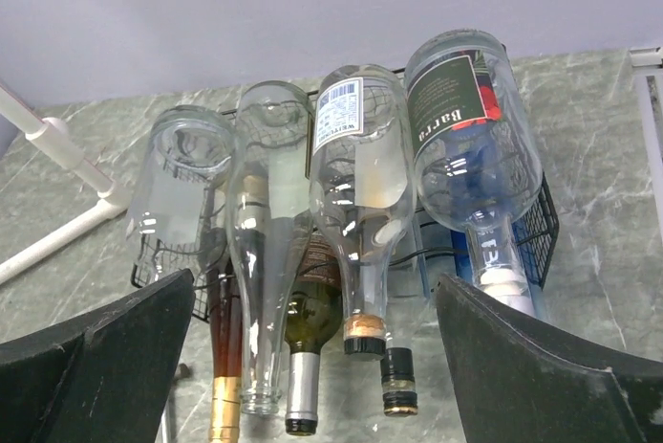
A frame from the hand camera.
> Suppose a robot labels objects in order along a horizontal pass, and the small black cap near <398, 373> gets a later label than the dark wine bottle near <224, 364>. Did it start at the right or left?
Left.
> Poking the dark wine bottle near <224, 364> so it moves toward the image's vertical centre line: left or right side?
Left.
